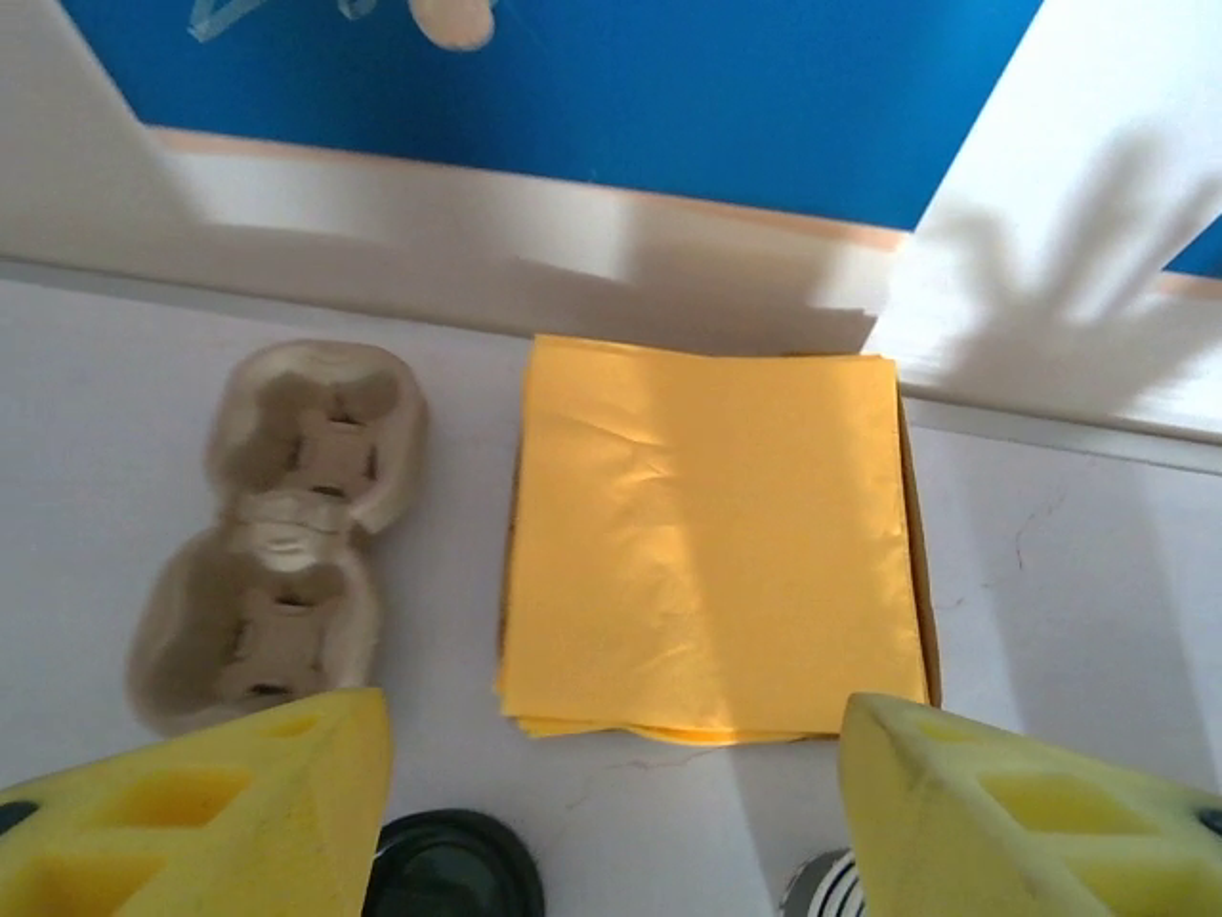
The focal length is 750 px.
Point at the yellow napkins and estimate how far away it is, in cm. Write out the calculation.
Location: (707, 537)
Edge pixels: (508, 534), (922, 557)
Size in pixels = sqrt((922 - 508)^2 + (557 - 534)^2) = 415 px
Actual size ≈ 21.1 cm
Distance = focal length * actual size / size in pixels = 750 * 21.1 / 415 = 38.1 cm
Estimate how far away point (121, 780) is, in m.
0.068
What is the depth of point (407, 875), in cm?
31.2
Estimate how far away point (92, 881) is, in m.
0.060
